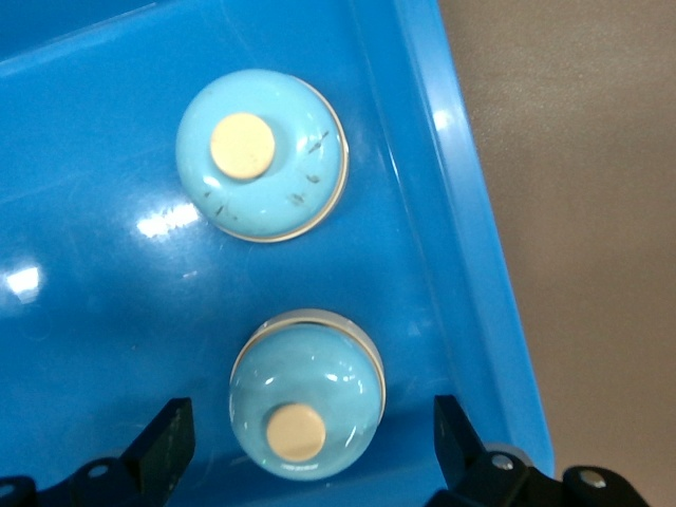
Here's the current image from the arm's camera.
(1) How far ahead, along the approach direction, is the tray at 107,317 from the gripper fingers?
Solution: 2.0 centimetres
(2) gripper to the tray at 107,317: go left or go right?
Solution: Left
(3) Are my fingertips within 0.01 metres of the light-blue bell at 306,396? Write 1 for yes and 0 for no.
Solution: 0
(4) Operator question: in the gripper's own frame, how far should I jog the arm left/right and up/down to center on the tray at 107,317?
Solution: 9.2 centimetres to the left, then 3.0 centimetres up
